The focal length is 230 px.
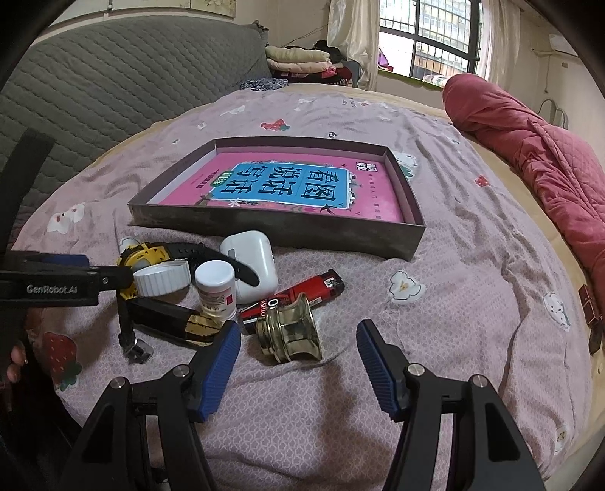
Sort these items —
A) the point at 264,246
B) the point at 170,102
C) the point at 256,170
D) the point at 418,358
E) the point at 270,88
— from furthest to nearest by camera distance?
the point at 270,88
the point at 170,102
the point at 256,170
the point at 264,246
the point at 418,358

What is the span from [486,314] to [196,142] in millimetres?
561

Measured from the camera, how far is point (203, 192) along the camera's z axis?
0.879 ft

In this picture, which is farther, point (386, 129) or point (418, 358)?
point (386, 129)

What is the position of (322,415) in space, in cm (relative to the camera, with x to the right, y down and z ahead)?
(1.2, 8.4, 10.9)

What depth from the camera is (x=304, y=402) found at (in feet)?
0.379

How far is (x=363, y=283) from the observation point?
0.569 feet

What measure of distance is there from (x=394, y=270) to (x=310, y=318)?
0.300ft

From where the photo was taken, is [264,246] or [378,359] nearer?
[378,359]

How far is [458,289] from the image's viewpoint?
6.60 inches

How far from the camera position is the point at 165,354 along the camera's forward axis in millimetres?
135

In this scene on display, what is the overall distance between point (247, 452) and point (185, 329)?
0.087 metres

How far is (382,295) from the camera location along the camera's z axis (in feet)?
0.542

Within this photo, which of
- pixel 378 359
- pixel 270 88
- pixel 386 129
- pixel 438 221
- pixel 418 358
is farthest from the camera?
pixel 270 88

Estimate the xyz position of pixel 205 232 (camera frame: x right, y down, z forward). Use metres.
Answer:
(-0.091, -0.030, 0.208)

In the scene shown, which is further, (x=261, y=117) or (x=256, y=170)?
(x=261, y=117)

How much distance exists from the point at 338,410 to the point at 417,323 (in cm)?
8.3

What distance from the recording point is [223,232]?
0.205 m

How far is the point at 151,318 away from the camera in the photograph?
13.9 cm

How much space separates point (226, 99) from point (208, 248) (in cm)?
77.4

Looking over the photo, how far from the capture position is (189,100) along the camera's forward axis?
30.12 inches

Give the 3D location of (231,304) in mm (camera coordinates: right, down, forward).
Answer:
(-47, 28, 154)

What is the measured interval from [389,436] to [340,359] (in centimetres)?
6.0
